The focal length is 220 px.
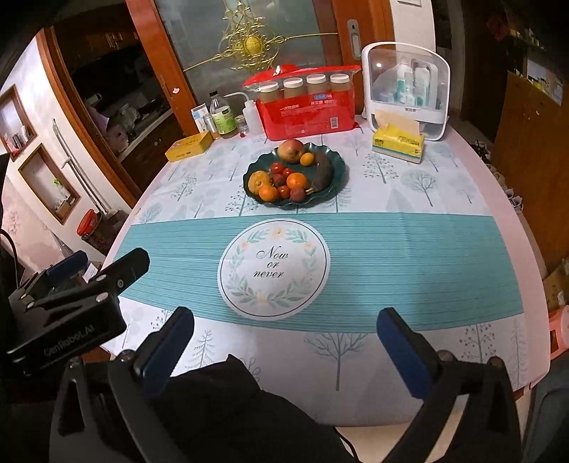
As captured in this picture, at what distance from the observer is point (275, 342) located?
30.2 cm

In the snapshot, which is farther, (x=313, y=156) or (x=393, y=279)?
(x=313, y=156)

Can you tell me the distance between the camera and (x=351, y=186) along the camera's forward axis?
1.493 feet

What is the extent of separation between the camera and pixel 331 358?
0.27 metres

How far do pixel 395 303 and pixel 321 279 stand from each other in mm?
127

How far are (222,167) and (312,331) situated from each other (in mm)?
532

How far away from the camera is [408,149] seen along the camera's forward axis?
0.44 meters

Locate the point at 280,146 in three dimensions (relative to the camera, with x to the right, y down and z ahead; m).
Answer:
(-0.013, -0.246, 0.507)

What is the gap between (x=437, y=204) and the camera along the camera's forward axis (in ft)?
1.24

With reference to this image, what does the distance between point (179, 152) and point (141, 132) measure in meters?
1.10

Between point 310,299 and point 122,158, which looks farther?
point 122,158

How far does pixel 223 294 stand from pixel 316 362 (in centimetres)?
19.6

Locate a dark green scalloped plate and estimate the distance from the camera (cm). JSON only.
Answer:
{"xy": [338, 167], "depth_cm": 47.6}

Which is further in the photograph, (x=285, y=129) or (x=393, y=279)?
(x=285, y=129)

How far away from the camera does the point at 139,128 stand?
50.54 inches

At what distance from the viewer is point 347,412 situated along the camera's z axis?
22.0cm

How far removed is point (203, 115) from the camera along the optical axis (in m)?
0.70

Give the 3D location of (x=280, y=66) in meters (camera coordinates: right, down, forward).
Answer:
(-0.012, -0.506, 0.462)
